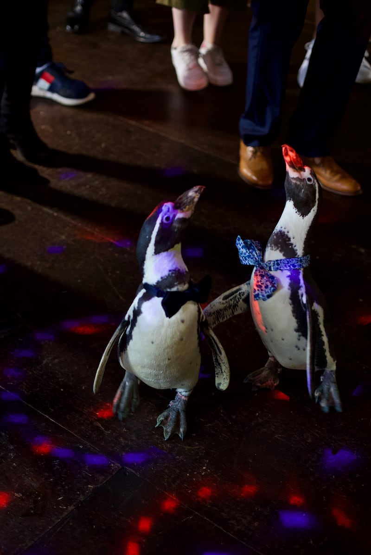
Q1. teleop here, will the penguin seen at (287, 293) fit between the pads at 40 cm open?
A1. yes

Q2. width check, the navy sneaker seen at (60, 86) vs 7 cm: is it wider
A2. yes

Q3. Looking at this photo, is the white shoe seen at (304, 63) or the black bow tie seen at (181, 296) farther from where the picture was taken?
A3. the white shoe

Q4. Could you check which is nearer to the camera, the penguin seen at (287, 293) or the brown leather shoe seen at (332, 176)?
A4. The penguin, it seems.

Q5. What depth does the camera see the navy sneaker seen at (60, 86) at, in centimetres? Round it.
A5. Roughly 263 cm from the viewpoint.

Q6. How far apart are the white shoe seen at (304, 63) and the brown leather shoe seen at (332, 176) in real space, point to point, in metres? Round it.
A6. The distance is about 0.62 m.

